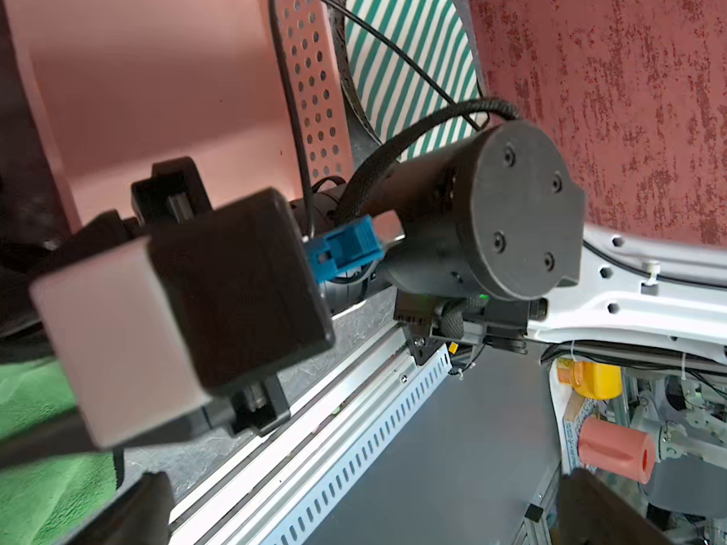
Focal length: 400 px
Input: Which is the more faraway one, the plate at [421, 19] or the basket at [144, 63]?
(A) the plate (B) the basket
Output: (A)
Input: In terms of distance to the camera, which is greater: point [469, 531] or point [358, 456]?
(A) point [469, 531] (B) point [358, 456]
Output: (A)
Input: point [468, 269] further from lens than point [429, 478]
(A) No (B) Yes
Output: (A)
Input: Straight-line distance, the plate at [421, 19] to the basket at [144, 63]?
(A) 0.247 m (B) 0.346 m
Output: (B)
